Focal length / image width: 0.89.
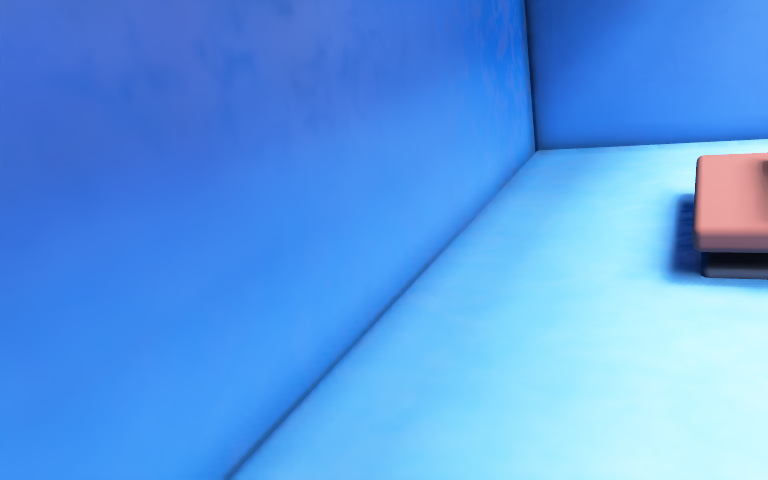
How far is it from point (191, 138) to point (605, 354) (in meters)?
0.33

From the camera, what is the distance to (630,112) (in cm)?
112.3

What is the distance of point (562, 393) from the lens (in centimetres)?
46.9

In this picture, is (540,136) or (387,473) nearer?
(387,473)

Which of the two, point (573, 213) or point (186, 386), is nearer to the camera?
point (186, 386)

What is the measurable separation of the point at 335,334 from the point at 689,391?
0.27m

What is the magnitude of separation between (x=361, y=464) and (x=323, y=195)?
0.707 feet

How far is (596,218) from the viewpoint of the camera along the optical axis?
31.91 inches

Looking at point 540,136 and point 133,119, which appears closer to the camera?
point 133,119

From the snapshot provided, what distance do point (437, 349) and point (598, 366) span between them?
12.6cm

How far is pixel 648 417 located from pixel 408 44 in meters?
0.43

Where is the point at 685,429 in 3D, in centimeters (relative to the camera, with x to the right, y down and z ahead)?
(18.2, 11.4, 41.4)

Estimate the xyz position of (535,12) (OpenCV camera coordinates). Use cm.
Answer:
(25.0, -37.5, 113.1)

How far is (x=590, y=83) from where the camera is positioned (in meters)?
1.13

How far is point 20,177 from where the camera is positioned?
30.5 cm

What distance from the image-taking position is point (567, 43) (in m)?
1.13

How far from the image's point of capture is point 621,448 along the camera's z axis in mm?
405

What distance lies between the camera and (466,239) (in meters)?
0.80

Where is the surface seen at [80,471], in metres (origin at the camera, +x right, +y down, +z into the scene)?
(-0.148, 0.113, 0.336)

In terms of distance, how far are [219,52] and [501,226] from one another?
0.48 metres

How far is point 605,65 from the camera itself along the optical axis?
1115 millimetres

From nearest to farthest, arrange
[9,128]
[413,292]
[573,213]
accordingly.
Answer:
[9,128], [413,292], [573,213]

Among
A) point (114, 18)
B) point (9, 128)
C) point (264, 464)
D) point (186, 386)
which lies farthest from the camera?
point (264, 464)
